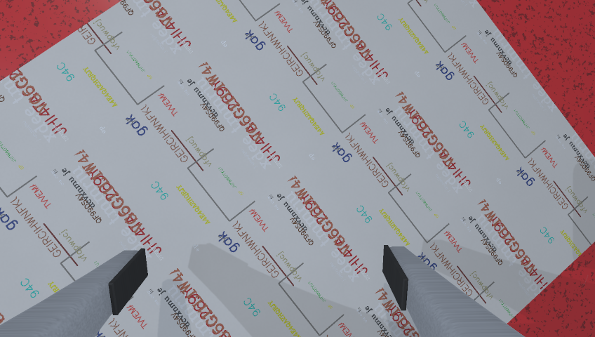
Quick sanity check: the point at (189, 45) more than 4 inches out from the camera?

Yes.

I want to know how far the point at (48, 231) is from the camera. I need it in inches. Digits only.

5.4

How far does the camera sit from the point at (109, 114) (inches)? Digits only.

5.6

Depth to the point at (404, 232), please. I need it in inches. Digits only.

6.0

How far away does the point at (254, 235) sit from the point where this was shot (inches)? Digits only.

5.7

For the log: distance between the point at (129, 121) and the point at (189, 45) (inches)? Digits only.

1.6

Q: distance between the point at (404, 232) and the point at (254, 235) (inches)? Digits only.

2.5

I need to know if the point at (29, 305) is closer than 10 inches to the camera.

Yes.

